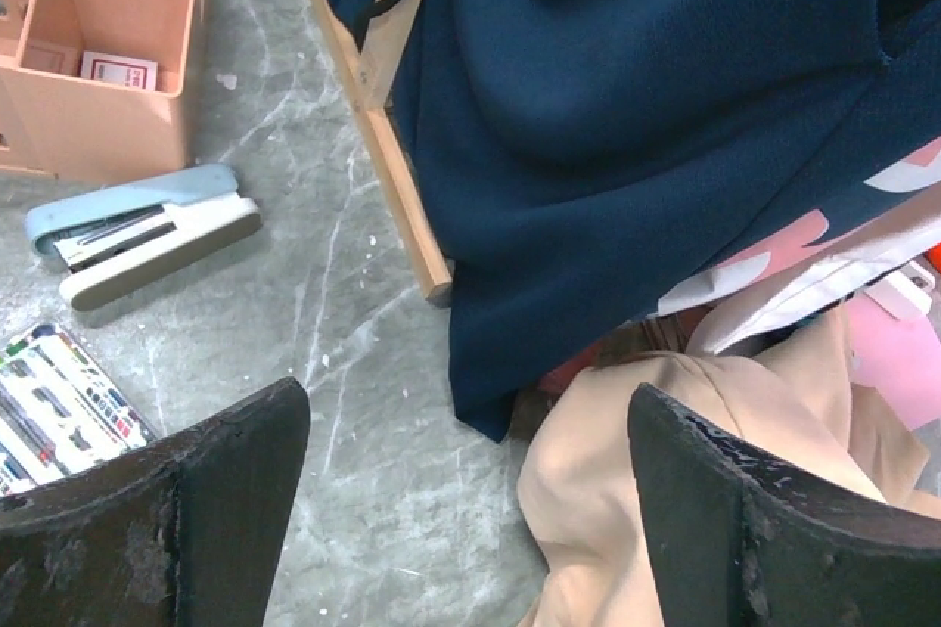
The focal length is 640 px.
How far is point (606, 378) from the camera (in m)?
0.313
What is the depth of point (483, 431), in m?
0.377
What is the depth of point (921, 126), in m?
0.154
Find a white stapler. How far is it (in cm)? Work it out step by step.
Position in the image: (132, 230)
Edges: (62, 260), (235, 179)
Apparent span = sqrt((235 - 62)**2 + (260 - 179)**2) = 191 px
Physical span ~ 9.2 cm
Depth = focal length * physical span / apparent span = 640 * 9.2 / 191 = 30.8 cm
